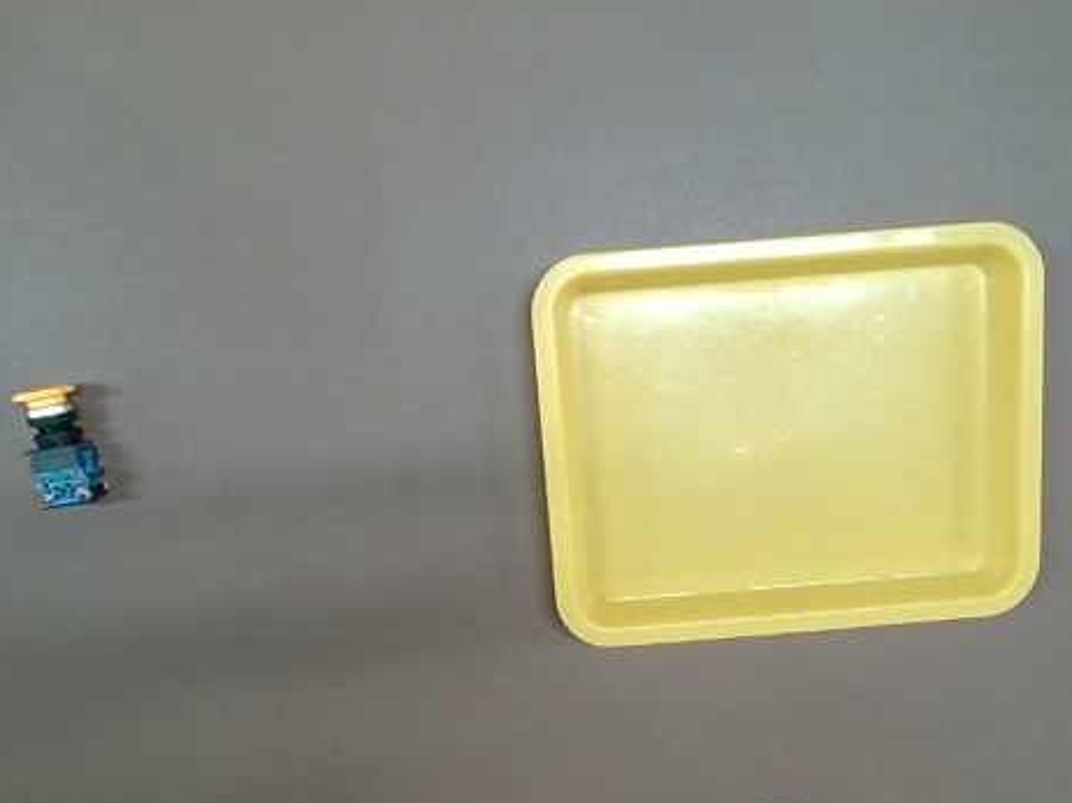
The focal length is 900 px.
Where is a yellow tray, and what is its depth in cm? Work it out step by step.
Location: (790, 425)
Edges: (545, 454), (1040, 415)
Apparent size = √((1040 − 545)² + (454 − 415)²) = 497 px
True size ≈ 33.2 cm
Depth = focal length × true size / apparent size = 900 × 33.2 / 497 = 60.1 cm
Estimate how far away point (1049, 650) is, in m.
0.65
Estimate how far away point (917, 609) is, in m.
0.62
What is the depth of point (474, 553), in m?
0.64
